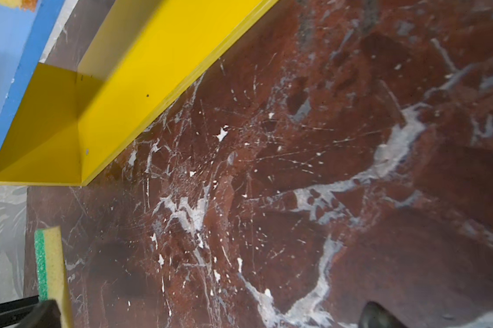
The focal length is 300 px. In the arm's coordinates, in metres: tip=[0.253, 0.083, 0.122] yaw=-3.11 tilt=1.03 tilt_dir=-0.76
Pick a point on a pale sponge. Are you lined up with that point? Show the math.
Pale sponge: pixel (47, 236)
Where the gripper would land if it went straight down: (354, 264)
Gap right in the image ≈ -0.224 m
Gap up in the image ≈ 0.007 m
Image right, in the arm's axes = (cos(yaw), sin(yaw)) = (cos(-3.11), sin(-3.11)) = (-1.000, -0.032)
Image up, in the arm's axes = (-sin(yaw), cos(yaw)) = (0.032, -1.000)
Move = gap right × image right + gap up × image up = -0.224 × (-1.000, -0.032) + 0.007 × (0.032, -1.000) = (0.224, 0.000) m
New position = tip + move = (0.253, 0.083) + (0.224, 0.000) = (0.477, 0.083) m
Distance to move = √(0.224² + 0.000²) = 0.224 m
Lined up (within 0.02 m)? 0.224 ≥ 0.02, so no
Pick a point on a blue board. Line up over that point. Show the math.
Blue board: pixel (15, 68)
Where the gripper would land if it went straight down: (354, 264)
Gap right in the image ≈ -0.179 m
Gap up in the image ≈ 0.130 m
Image right, in the arm's axes = (cos(yaw), sin(yaw)) = (cos(-3.11), sin(-3.11)) = (-1.000, -0.032)
Image up, in the arm's axes = (-sin(yaw), cos(yaw)) = (0.032, -1.000)
Move = gap right × image right + gap up × image up = -0.179 × (-1.000, -0.032) + 0.130 × (0.032, -1.000) = (0.183, -0.124) m
New position = tip + move = (0.253, 0.083) + (0.183, -0.124) = (0.436, -0.041) m
Distance to move = √(0.183² + (-0.124)²) = 0.221 m
Lined up to begin with (within 0.02 m)? 0.221 ≥ 0.02, so no
